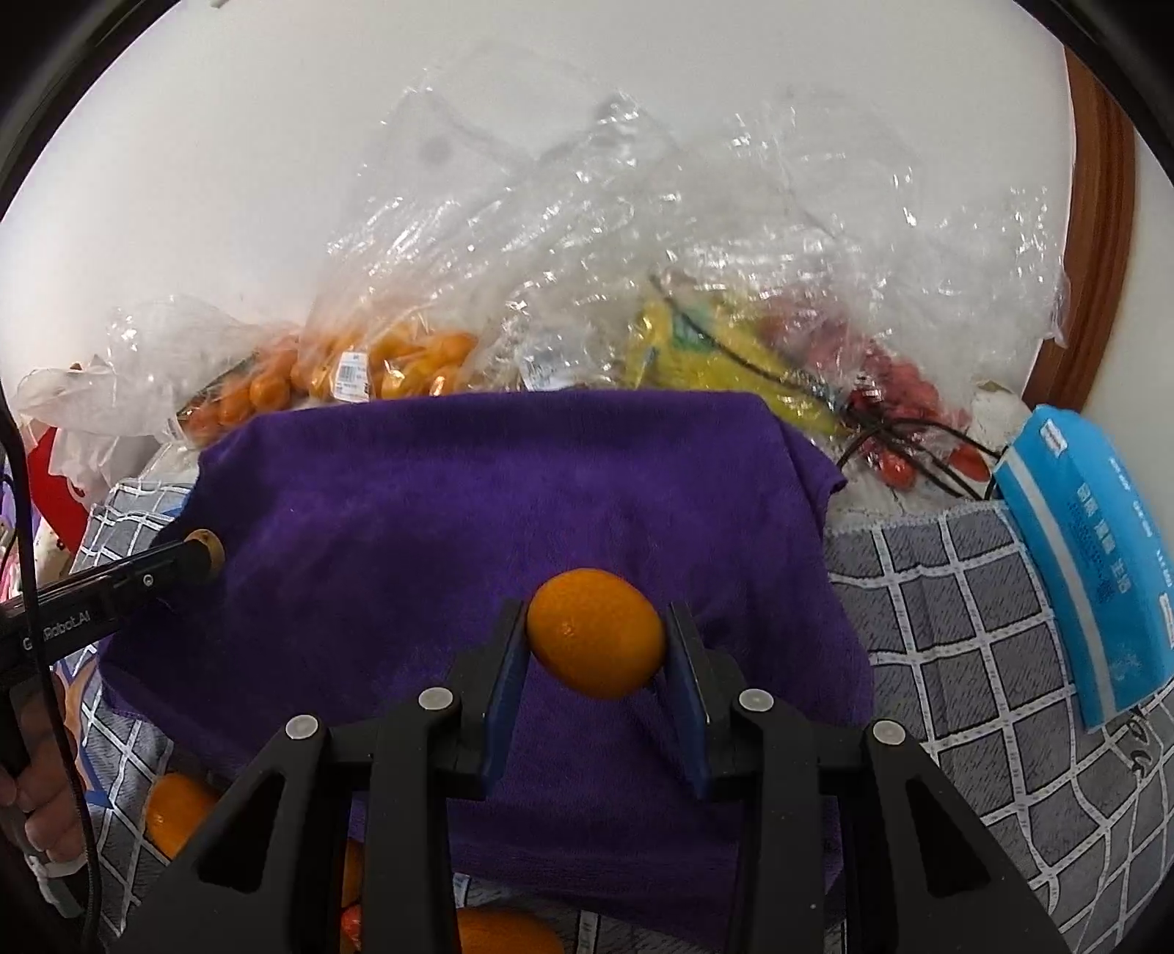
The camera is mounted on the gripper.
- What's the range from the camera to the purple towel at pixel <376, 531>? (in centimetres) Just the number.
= 21.0
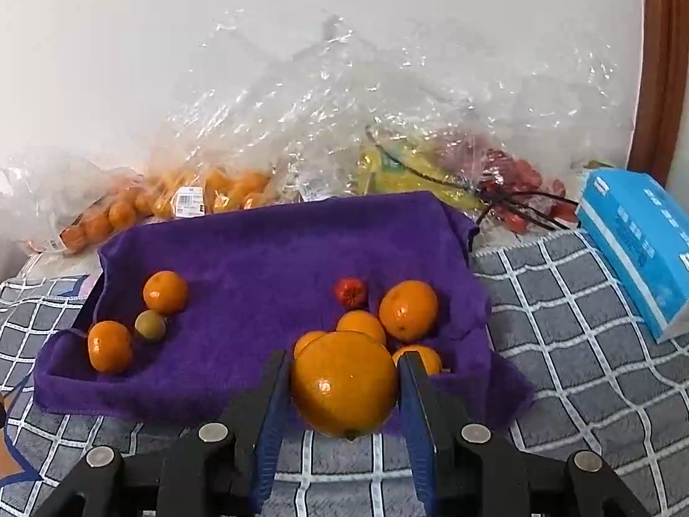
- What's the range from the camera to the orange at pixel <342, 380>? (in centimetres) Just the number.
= 10.3
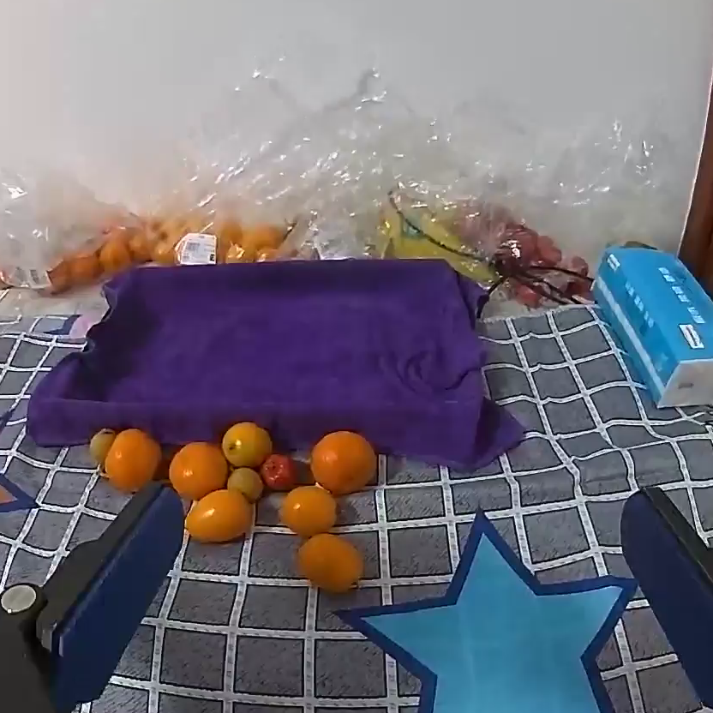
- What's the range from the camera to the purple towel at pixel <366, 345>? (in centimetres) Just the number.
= 45.8
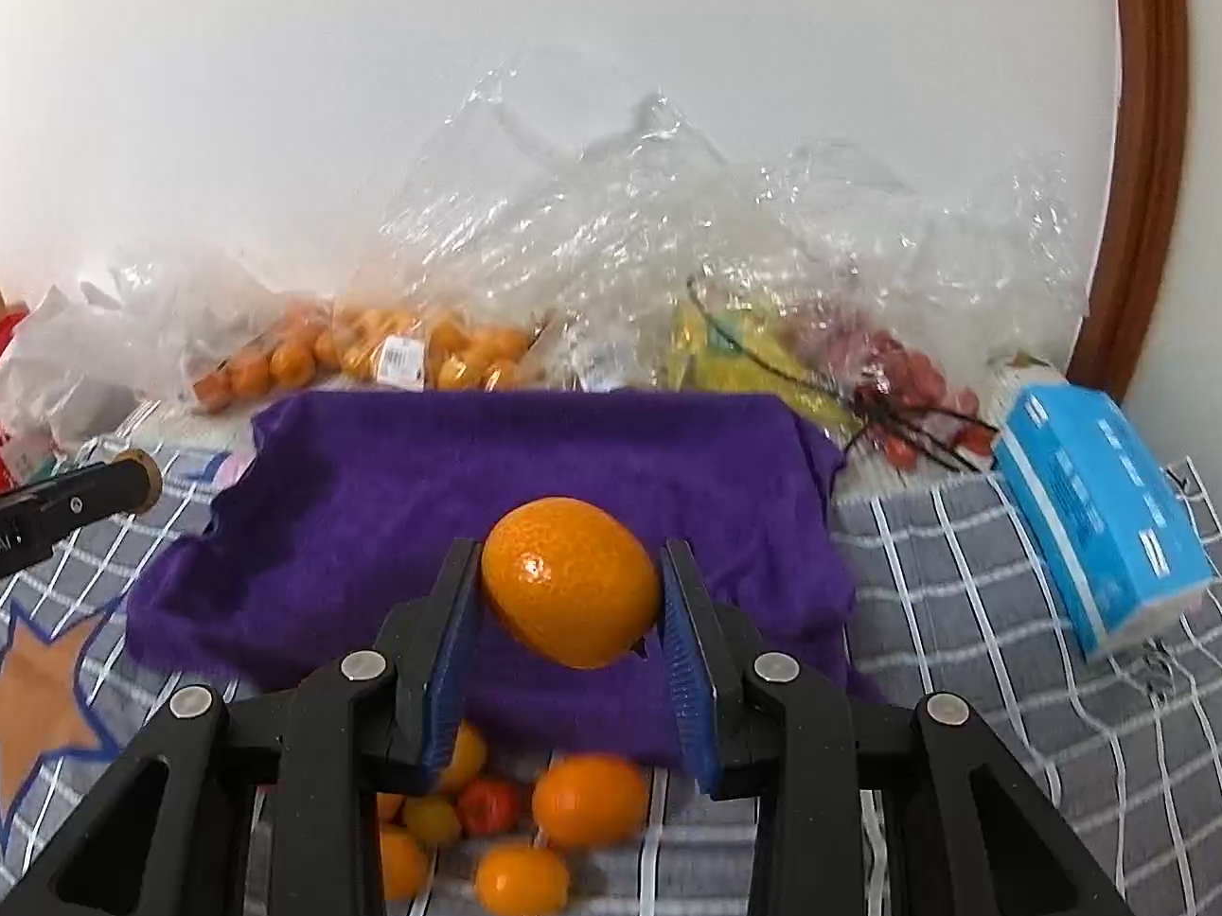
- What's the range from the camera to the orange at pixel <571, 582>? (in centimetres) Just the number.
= 10.1
